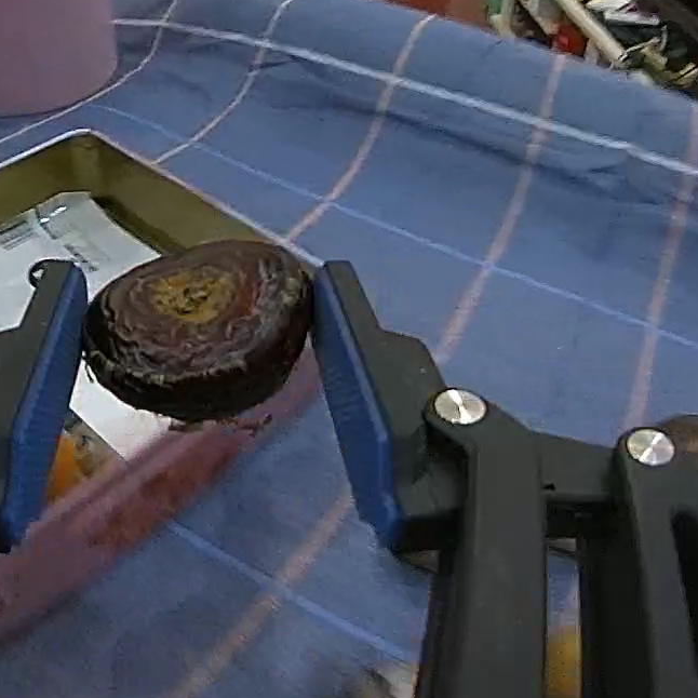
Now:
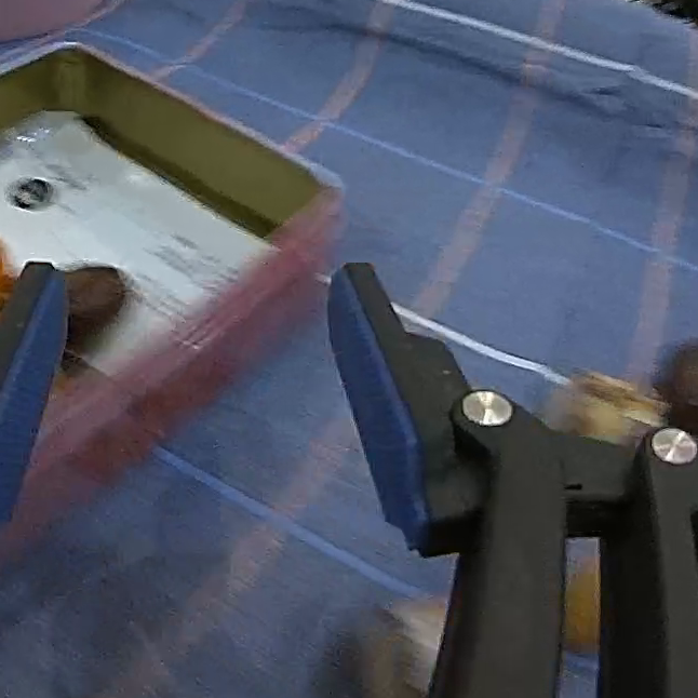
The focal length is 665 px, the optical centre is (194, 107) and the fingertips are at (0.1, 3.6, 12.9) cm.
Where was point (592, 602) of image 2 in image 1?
[572, 653]
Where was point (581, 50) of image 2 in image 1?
[578, 128]
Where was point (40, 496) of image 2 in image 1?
[60, 563]
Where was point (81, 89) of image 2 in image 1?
[95, 170]
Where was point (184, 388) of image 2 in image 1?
[193, 470]
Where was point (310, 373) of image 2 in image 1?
[312, 452]
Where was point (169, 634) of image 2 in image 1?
[179, 691]
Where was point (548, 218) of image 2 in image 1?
[541, 296]
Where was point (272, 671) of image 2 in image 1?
out of view
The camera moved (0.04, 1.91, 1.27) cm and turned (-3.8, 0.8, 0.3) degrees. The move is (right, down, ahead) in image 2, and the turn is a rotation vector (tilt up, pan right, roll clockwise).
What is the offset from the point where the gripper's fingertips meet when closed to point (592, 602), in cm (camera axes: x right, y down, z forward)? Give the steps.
Same point in image 1: (572, 653)
Lens distortion: too large to triangulate
Depth: about 11.4 cm
Right of the camera: about 10.5 cm
Down from the camera: about 13.1 cm
Offset = (right, down, depth) - fingertips = (10.5, 13.1, 11.4) - (0.1, 3.6, 12.9) = (10.4, 9.5, -1.5) cm
Between the fingers? no
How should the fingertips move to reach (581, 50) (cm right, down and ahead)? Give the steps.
Same point in image 1: (578, 128)
Lens distortion: too large to triangulate
Depth: about 29.8 cm
Right of the camera: about 19.9 cm
Down from the camera: about -2.9 cm
Offset = (right, down, depth) - fingertips = (19.9, -2.9, 29.8) - (0.1, 3.6, 12.9) = (19.8, -6.5, 16.9) cm
Between the fingers? no
